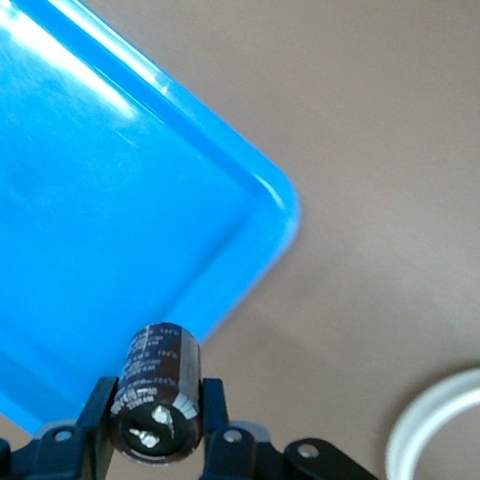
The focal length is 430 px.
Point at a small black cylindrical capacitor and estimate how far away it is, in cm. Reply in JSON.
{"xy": [156, 417], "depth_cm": 13.6}
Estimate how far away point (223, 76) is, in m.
0.292
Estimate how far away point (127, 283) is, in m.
0.326
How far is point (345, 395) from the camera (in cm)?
34.2
